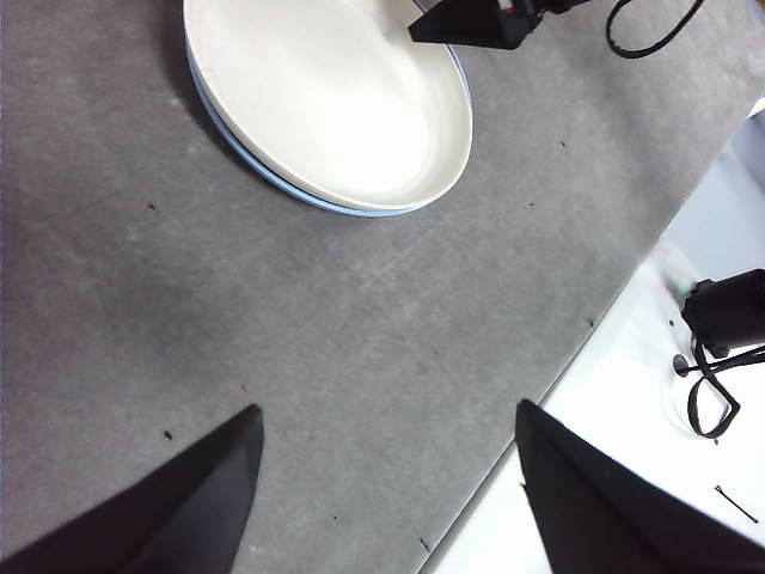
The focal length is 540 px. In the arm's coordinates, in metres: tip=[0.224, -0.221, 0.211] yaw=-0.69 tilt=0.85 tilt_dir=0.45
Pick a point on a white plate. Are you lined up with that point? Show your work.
White plate: at (354, 110)
Spot straight below the gripper: (240, 472)
Offset right in the image: about 0.052 m
Offset up in the image: about 0.239 m
Image right, in the arm's axes = (cos(yaw), sin(yaw)) = (cos(-0.69), sin(-0.69)) = (0.771, -0.637)
Image up, in the arm's axes = (-sin(yaw), cos(yaw)) = (0.637, 0.771)
Move = offset right * image right + offset up * image up = 0.052 * (0.771, -0.637) + 0.239 * (0.637, 0.771) = (0.192, 0.151) m
Goal = tip + move = (0.224, -0.221) + (0.192, 0.151) = (0.416, -0.070) m
Distance to move = sqrt(0.192^2 + 0.151^2) = 0.244 m
Lined up (within 0.02 m)? 0.244 >= 0.02, so no
